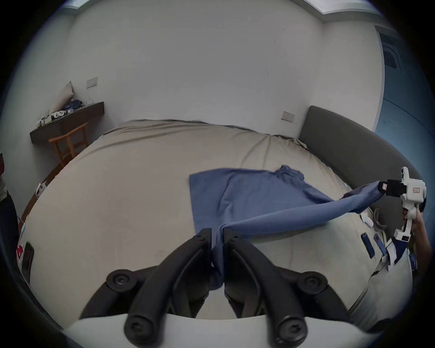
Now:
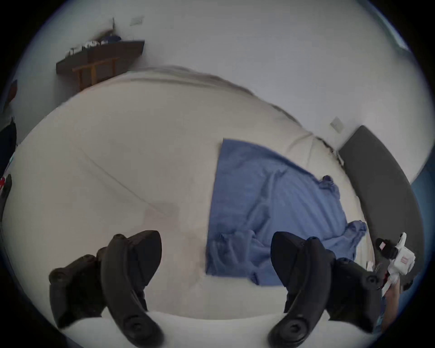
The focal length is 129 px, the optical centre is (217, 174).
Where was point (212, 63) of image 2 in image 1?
[165, 108]
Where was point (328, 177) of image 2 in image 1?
[283, 165]
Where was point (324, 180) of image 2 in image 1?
[279, 169]
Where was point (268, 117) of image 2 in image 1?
[222, 140]
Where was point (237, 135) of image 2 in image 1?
[199, 168]
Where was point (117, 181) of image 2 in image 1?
[132, 224]
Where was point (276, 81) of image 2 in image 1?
[222, 104]
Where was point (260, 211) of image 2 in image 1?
[227, 213]
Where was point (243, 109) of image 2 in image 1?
[200, 143]
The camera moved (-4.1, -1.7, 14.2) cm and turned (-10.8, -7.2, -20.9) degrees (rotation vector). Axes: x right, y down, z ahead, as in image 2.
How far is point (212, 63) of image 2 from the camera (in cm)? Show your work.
In image 1: (165, 108)
Lens distortion: too large to triangulate
Depth by eye ≈ 79.2 cm
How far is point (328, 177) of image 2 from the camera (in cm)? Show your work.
In image 1: (283, 165)
Lens distortion: too large to triangulate
Depth by eye ≈ 41.5 cm
